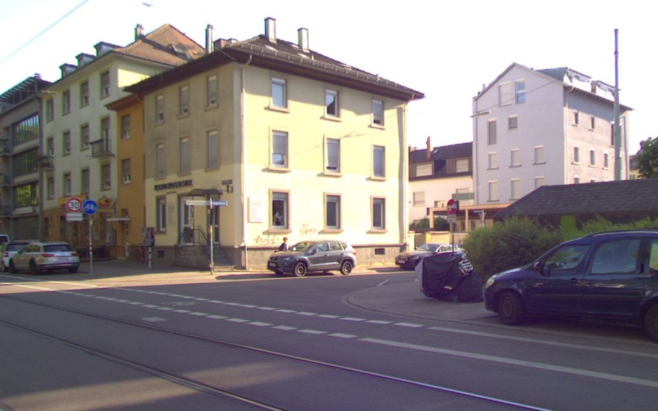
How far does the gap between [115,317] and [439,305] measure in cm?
672

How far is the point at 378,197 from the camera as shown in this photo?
32.1 meters

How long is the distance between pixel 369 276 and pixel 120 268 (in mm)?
14704

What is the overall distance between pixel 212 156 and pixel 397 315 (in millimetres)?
19165

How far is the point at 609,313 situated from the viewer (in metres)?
8.07

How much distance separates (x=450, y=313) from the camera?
10.9 meters

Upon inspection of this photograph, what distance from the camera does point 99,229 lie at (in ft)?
132

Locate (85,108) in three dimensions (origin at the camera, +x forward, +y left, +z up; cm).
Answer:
(4252, 1736, 676)

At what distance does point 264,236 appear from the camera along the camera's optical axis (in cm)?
2747

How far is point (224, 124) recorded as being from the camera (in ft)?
89.4

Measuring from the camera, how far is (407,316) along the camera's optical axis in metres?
11.1

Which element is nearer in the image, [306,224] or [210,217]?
[210,217]

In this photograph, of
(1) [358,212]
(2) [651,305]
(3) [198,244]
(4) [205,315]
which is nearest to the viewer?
(2) [651,305]

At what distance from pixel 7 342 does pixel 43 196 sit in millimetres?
44244

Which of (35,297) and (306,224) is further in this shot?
(306,224)

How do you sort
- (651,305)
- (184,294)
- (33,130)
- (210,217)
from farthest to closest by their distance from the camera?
(33,130)
(210,217)
(184,294)
(651,305)

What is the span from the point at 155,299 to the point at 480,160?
40.9 m

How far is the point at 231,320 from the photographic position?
10658 mm

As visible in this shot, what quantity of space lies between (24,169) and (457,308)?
50.8 meters

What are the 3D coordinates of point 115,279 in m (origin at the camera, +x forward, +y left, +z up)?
(24.08, 8.80, -3.01)

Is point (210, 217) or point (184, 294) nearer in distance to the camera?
point (184, 294)

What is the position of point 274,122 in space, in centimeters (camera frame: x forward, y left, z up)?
(2815, 261, 399)

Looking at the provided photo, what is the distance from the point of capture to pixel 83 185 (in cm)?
4300
